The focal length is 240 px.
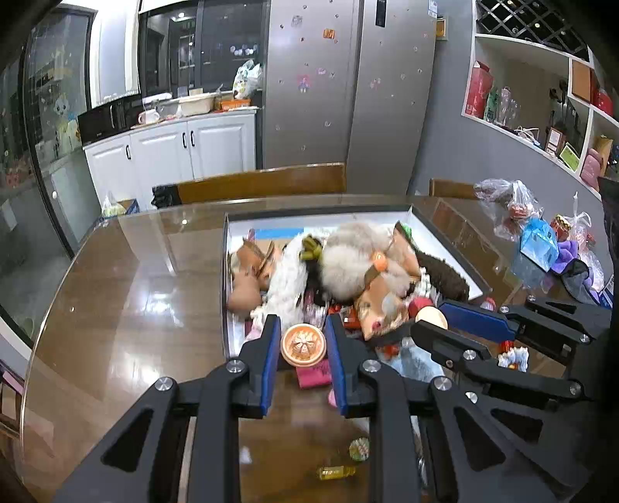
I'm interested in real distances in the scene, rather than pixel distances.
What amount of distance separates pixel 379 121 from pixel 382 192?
445 mm

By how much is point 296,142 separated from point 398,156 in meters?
0.60

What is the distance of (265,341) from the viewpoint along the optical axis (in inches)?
3.95

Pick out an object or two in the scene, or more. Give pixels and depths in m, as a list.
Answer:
- black tray [225, 270]: 0.247 m

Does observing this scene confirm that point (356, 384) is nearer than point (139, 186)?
Yes

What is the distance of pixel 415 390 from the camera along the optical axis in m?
0.07

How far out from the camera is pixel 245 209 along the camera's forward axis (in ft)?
1.34

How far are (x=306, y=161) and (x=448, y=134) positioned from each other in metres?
0.81

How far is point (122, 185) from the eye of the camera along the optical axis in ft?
4.32

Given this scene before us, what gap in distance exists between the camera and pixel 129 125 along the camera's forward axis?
111.5 centimetres

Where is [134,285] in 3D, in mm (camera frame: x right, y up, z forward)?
(-229, -36, 262)

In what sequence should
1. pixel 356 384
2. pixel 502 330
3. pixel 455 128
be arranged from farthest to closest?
pixel 455 128
pixel 502 330
pixel 356 384

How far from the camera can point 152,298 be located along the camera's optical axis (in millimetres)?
251

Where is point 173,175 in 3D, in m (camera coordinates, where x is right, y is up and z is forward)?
(-0.903, 0.580, 1.402)

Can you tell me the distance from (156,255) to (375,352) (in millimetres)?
321

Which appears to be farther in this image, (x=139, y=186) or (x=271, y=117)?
(x=139, y=186)

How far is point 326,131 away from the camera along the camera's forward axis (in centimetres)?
107.6

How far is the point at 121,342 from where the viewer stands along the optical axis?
0.653 feet
